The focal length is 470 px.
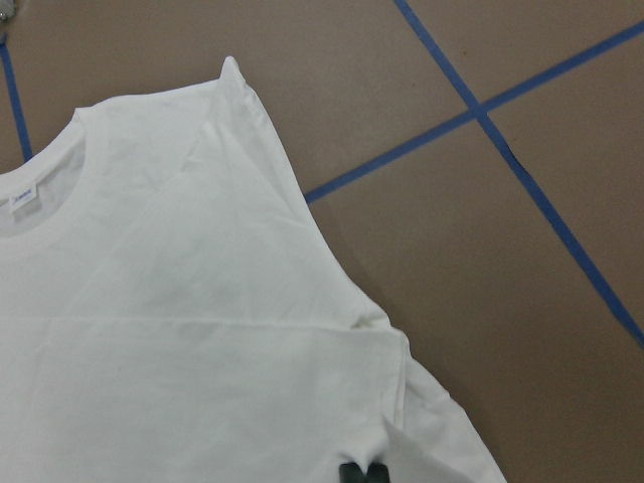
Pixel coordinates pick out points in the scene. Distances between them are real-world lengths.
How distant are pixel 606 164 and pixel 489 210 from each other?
103 millimetres

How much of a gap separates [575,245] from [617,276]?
41mm

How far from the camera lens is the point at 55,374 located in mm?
366

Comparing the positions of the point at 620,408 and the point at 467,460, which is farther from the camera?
the point at 620,408

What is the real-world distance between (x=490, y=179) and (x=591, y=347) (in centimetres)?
14.9

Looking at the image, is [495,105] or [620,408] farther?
[495,105]

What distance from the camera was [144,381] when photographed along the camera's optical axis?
354mm

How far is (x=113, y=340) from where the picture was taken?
0.366 meters

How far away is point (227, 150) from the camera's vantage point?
1.303 ft

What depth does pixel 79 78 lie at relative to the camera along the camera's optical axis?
48.3 centimetres

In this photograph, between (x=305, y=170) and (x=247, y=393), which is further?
(x=305, y=170)

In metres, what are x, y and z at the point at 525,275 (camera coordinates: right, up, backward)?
(0.156, -0.027, -0.358)

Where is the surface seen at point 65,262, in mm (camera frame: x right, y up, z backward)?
(-218, -19, -395)

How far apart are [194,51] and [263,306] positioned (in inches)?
11.27

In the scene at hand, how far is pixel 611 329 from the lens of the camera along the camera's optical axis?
0.335 metres

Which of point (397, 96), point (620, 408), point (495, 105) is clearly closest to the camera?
point (620, 408)

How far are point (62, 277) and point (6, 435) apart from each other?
12.7cm

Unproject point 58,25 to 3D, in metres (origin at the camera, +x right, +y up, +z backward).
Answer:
(-0.293, 0.238, -0.514)

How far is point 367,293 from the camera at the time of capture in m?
0.363

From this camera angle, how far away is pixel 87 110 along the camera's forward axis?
0.431 m

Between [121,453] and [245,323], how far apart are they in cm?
13.2

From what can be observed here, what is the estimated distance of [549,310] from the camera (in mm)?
347

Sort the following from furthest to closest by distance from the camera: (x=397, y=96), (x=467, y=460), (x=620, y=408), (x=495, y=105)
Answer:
(x=397, y=96) > (x=495, y=105) > (x=620, y=408) > (x=467, y=460)
